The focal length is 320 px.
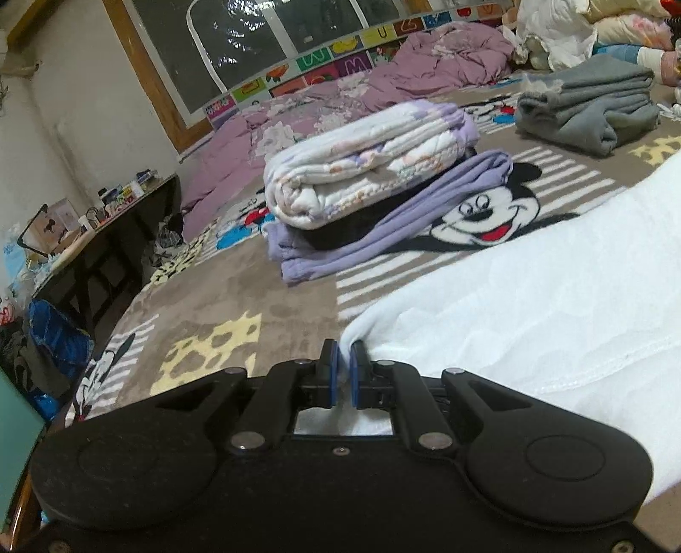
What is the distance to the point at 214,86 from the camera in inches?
50.07

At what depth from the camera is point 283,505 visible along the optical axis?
0.134ft

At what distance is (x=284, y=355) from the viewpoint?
9.10 inches

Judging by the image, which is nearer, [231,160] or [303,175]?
[303,175]

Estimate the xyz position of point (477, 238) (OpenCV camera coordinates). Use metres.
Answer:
(0.111, -0.029, 0.244)

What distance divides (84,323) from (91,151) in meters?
1.151

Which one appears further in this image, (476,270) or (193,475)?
(476,270)

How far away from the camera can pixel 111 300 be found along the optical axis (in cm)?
139.5

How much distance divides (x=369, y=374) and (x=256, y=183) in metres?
0.960

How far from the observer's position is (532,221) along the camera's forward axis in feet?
0.744

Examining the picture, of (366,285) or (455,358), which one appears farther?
(366,285)

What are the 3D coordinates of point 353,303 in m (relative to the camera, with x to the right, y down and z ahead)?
(0.009, 0.023, 0.247)

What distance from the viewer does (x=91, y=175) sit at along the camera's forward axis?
137.1 cm

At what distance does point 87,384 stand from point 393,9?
186.7cm

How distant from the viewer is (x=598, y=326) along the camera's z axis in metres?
0.111

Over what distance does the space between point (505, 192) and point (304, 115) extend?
1.042 meters

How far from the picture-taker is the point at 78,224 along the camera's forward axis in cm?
119.0

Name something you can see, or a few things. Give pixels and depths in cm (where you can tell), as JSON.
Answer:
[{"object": "cluttered dark table", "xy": [107, 221]}, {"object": "white quilted garment", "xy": [532, 298], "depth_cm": 13.5}, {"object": "blanket", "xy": [238, 298], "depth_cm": 34.3}]
